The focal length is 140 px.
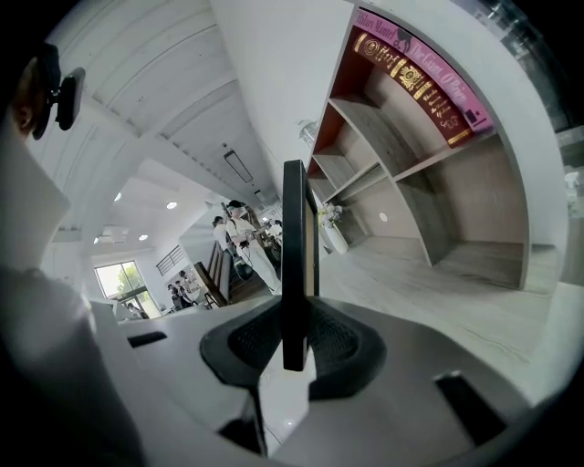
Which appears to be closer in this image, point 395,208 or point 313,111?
point 395,208

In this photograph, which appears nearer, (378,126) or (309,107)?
(378,126)

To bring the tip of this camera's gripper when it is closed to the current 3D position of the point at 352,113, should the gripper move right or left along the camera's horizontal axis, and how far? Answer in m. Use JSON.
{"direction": "right", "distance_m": 0.153}

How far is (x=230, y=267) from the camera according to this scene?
371.5 centimetres

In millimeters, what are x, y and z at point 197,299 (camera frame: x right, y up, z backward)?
(-2132, -1493, -2430)

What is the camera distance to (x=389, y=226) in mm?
584

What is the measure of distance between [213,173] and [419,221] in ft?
10.333

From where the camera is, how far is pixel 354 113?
27.7 cm

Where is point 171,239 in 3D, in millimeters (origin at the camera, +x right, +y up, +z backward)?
(-5281, -367, -4648)

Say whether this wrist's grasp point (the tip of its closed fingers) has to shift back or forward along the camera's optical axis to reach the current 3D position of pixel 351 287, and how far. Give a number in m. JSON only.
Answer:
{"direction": "forward", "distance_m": 0.363}

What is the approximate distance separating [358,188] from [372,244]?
0.300 m

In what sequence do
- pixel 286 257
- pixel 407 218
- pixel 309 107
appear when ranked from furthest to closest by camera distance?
pixel 309 107 → pixel 407 218 → pixel 286 257

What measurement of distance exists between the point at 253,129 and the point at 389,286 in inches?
107.14

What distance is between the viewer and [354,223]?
86.9 cm

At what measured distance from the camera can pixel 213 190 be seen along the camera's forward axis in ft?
8.574

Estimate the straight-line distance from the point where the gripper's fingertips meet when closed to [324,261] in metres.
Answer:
0.829

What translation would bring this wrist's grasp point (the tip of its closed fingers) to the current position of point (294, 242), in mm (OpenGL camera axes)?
(6, 45, 8)

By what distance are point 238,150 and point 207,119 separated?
3.144 feet

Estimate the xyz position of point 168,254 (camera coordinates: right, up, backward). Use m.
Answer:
(-5.593, -1.021, -4.722)

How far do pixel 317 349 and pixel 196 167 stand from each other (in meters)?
2.768

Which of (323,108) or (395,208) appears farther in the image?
(395,208)

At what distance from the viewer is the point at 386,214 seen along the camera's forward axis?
1.827 ft

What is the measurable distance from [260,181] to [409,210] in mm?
4199

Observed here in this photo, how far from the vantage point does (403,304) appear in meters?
0.263

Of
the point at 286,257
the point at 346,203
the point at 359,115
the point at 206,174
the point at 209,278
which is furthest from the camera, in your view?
the point at 209,278

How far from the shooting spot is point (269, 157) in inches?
87.09

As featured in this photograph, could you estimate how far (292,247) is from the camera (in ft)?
0.321
